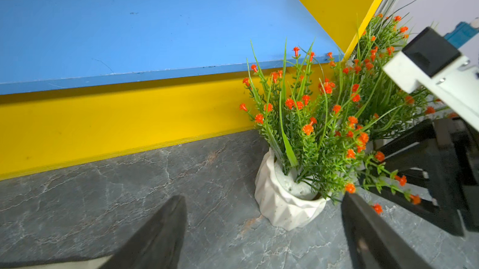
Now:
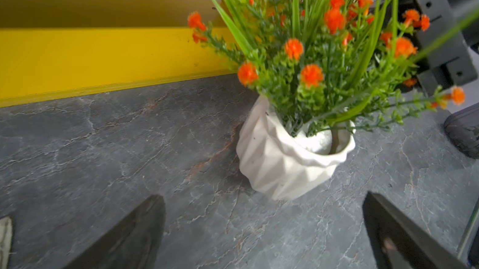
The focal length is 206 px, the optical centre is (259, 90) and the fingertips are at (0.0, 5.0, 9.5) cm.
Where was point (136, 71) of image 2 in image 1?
[202, 125]
